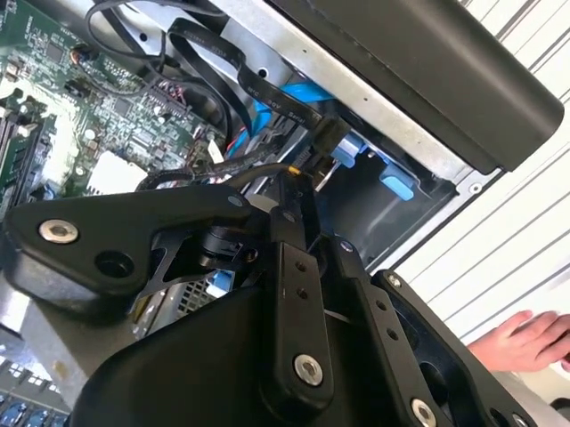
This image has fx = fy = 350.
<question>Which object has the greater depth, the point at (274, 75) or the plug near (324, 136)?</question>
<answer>The point at (274, 75).</answer>
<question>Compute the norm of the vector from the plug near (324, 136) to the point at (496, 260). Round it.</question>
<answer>0.33 m.</answer>
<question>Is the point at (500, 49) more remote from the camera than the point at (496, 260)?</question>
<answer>No.</answer>
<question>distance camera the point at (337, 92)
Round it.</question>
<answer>0.13 m.</answer>
